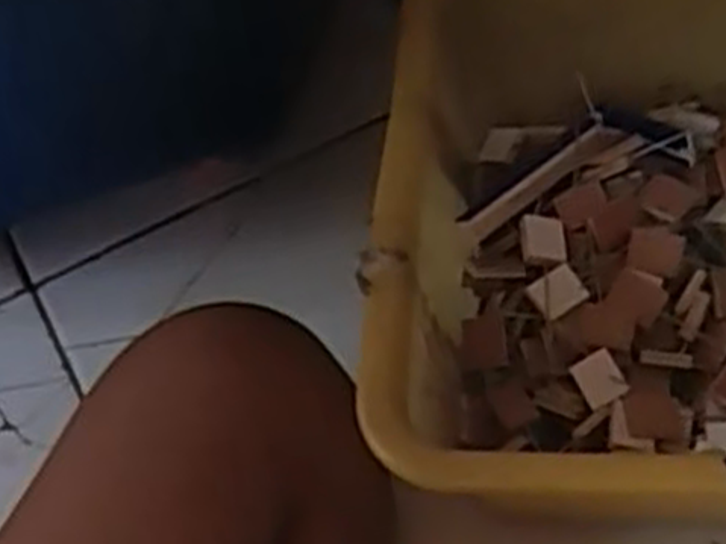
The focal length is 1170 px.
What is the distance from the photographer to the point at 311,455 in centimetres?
45.4

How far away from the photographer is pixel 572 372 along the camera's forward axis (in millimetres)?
506

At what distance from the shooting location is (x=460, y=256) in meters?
0.532

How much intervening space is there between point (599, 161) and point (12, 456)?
31.3cm

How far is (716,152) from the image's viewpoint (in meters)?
0.548

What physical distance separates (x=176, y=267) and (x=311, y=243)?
2.87 inches

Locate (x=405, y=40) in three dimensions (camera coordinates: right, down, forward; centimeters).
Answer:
(1.9, -9.9, 51.6)

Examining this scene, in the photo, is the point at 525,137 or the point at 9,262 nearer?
the point at 525,137

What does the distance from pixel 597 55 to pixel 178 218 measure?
22.9cm

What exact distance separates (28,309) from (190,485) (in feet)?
0.718

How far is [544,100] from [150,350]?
230 mm

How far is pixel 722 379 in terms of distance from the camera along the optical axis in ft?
1.645

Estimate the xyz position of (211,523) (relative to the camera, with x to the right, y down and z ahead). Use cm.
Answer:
(-5.7, 9.6, 44.6)

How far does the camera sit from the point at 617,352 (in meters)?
0.504

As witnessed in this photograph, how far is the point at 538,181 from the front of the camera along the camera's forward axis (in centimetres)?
53.6

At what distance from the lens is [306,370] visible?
459 mm

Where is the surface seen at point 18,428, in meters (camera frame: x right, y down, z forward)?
(-0.167, 0.077, 0.587)

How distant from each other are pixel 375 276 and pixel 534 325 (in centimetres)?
10.6

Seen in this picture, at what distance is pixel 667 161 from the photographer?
1.782ft
